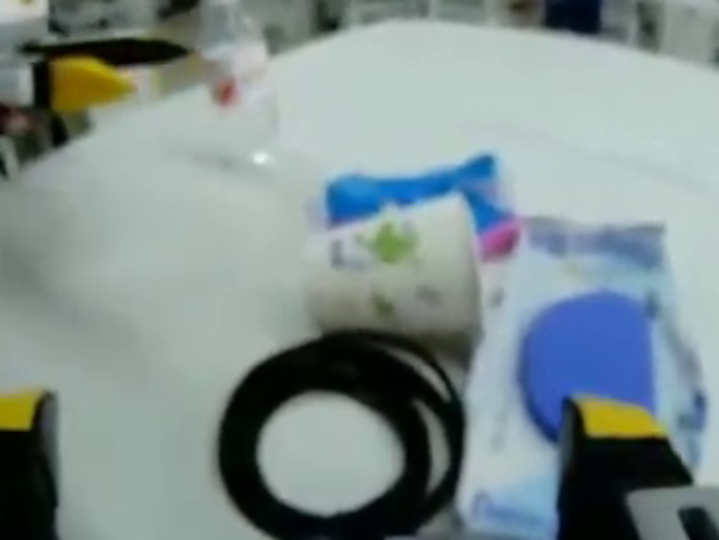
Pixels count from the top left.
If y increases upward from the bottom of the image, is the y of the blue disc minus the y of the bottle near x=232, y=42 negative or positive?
negative

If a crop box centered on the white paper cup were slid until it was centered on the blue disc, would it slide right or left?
right

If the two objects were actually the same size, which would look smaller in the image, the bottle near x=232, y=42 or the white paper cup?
the bottle

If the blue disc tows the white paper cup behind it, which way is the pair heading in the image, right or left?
right

